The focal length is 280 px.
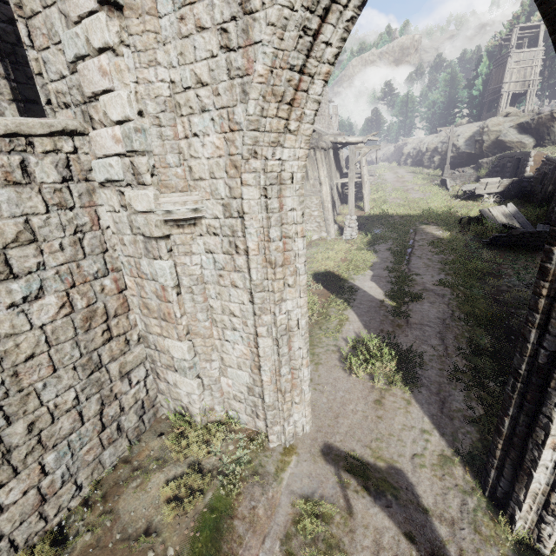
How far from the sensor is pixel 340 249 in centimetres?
1429

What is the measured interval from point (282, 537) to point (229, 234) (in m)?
4.76

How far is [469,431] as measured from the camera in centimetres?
533

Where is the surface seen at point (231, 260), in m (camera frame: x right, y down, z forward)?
(-0.78, -0.30, 4.68)

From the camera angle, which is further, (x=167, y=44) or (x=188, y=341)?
(x=188, y=341)

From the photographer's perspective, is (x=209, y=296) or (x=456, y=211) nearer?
(x=209, y=296)

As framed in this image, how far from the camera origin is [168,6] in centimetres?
366

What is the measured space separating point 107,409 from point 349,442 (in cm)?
479

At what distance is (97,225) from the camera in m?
4.94

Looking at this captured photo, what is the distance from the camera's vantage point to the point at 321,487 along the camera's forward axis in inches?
188

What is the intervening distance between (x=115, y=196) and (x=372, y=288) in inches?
339

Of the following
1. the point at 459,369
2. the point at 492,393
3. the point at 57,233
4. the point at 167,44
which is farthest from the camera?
the point at 459,369

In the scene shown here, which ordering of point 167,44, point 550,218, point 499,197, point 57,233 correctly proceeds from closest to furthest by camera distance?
point 167,44 < point 57,233 < point 550,218 < point 499,197

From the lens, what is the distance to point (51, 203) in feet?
14.1

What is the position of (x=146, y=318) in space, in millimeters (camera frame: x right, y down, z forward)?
(-2669, 819, 5637)

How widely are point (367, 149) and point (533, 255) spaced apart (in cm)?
859

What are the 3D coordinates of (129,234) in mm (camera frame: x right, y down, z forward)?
(-2665, -769, 4973)

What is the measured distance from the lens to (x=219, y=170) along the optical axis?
419 centimetres

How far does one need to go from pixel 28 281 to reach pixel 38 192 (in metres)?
1.33

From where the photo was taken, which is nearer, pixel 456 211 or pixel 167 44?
pixel 167 44

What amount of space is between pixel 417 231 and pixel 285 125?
1395cm

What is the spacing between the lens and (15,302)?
13.2 ft

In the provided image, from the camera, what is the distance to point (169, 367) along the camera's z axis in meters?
5.88
